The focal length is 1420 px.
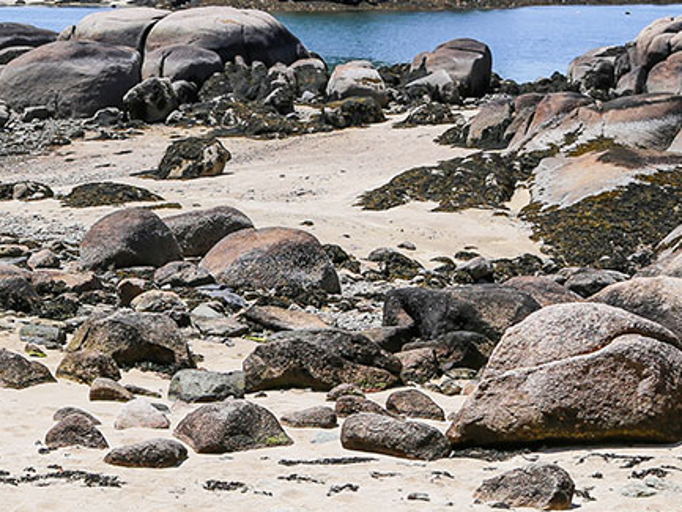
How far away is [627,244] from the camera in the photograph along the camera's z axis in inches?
767

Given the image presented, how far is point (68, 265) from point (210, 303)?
315cm

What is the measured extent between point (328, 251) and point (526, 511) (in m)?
9.50

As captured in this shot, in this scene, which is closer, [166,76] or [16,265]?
[16,265]

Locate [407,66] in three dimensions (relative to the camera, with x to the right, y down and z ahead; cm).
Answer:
(166, -499, 3827)

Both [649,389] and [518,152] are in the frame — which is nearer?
[649,389]

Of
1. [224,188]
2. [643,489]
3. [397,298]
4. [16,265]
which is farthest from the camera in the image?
[224,188]

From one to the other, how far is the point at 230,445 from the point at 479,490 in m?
1.84

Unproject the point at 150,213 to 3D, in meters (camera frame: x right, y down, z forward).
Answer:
(-2.43, -0.55, 17.98)

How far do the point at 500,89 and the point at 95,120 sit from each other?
10469mm

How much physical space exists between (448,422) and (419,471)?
4.17 ft

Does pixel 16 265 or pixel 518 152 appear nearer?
pixel 16 265

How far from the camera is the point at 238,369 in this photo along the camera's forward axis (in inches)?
504

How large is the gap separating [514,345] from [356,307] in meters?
5.23

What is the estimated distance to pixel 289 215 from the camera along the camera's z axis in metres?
21.8

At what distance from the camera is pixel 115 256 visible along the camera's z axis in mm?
17173

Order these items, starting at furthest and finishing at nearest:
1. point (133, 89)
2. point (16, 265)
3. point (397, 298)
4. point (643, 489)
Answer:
point (133, 89) > point (16, 265) > point (397, 298) > point (643, 489)

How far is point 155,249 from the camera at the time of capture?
17.4 meters

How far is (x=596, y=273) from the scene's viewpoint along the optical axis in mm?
16627

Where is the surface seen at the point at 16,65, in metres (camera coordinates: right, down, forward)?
(-8.04, -4.76, 34.51)

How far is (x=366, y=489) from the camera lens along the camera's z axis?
9055 mm

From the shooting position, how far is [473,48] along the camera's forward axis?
121 feet

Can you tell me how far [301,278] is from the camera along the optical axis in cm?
1619
